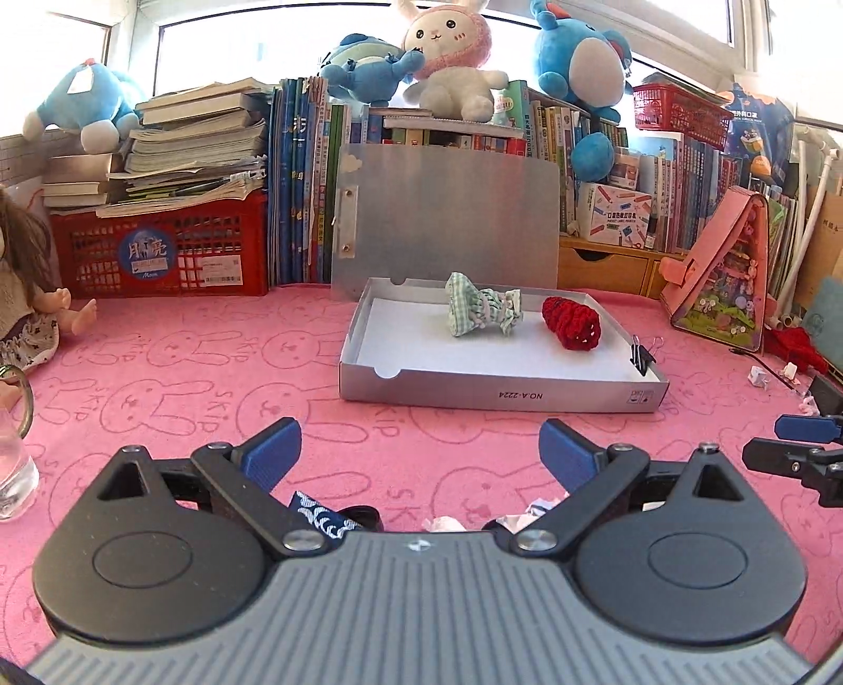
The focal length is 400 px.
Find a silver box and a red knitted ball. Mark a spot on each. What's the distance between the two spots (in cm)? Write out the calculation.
Silver box: at (402, 355), depth: about 39.3 cm
Red knitted ball: at (575, 322), depth: about 41.8 cm
Offset across the image: about 19.4 cm
Depth offset = 41.8 - 39.3 = 2.5 cm
Distance = sqrt(offset across the image^2 + depth offset^2) = sqrt(19.4^2 + 2.5^2) = 19.6 cm
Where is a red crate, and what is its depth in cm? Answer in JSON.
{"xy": [663, 108], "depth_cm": 54.6}
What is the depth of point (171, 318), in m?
0.428
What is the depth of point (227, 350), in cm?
37.5
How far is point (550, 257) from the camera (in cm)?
54.5
